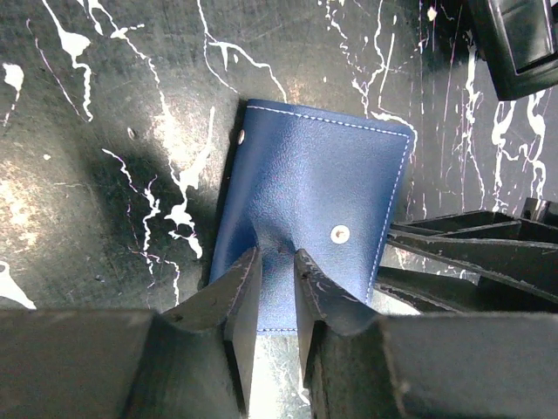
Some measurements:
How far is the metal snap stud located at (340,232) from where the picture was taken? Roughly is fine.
15 cm or so.

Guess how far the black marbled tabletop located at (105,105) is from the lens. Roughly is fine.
It's 12 cm away.

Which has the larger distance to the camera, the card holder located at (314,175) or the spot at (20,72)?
The card holder located at (314,175) is deeper.

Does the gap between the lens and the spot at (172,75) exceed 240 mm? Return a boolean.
false

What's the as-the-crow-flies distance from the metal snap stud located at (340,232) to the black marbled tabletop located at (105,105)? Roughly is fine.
approx 11 cm

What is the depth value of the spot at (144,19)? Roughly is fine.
12 cm, roughly.

